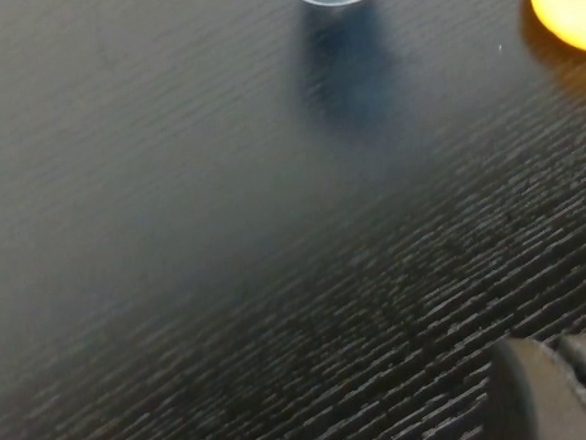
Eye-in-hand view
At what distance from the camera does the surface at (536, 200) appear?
27.0 centimeters, roughly.
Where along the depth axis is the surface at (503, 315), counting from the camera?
It's 25.7 centimeters away.
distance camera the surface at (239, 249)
It's roughly 27.4 centimeters from the lens.
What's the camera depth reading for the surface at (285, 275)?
It's 26.9 centimeters away.
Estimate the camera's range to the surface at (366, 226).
It's roughly 27.2 centimeters from the lens.
